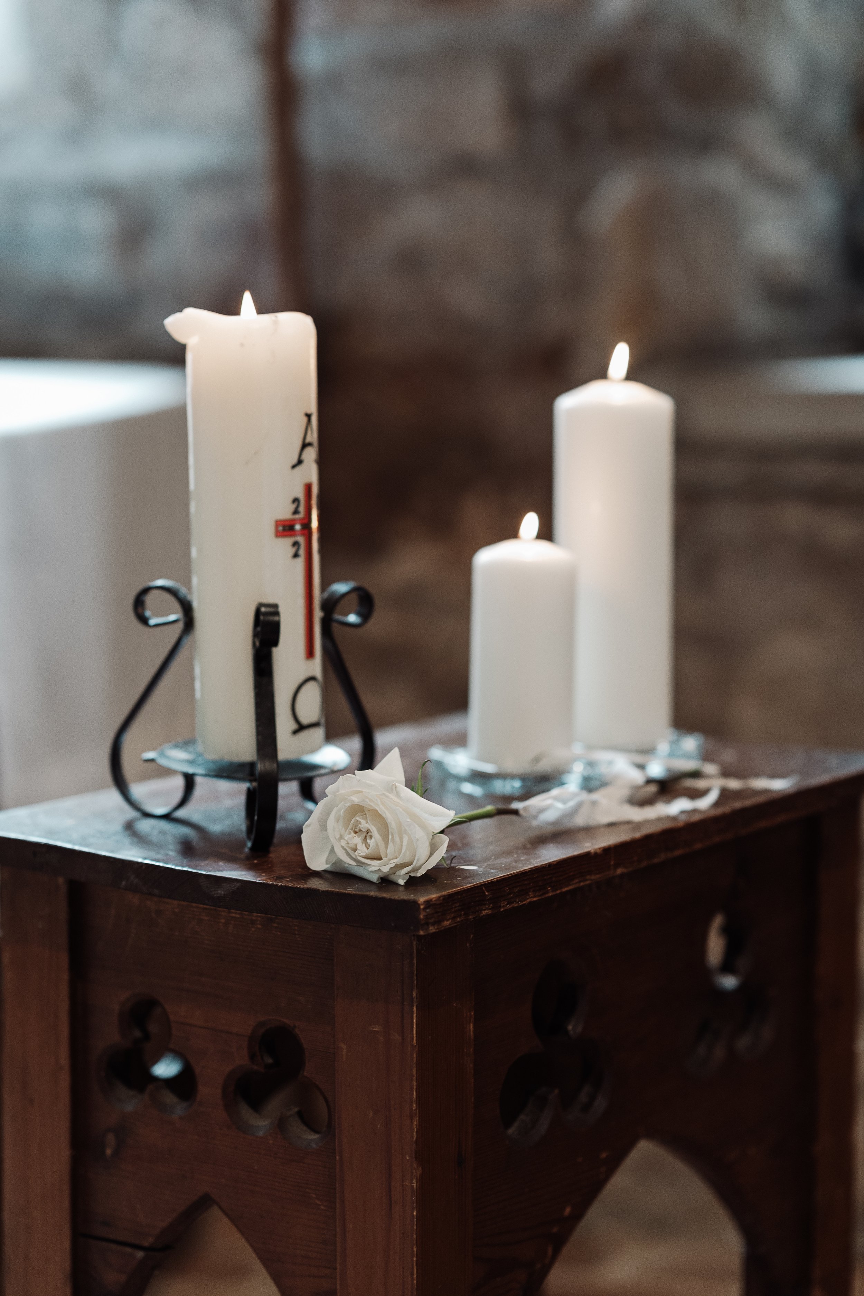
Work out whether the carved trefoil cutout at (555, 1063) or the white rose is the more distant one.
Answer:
The carved trefoil cutout.
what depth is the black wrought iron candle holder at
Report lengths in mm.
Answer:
Approximately 1118 millimetres.
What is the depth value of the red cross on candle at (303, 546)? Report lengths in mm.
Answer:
Approximately 1150 millimetres.
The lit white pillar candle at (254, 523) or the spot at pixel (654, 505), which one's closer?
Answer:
The lit white pillar candle at (254, 523).
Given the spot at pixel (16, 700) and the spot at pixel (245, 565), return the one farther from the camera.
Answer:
The spot at pixel (16, 700).
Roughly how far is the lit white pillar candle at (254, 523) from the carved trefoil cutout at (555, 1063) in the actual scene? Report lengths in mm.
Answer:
Approximately 355 millimetres.
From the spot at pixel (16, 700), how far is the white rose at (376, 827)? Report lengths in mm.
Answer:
Approximately 571 millimetres.
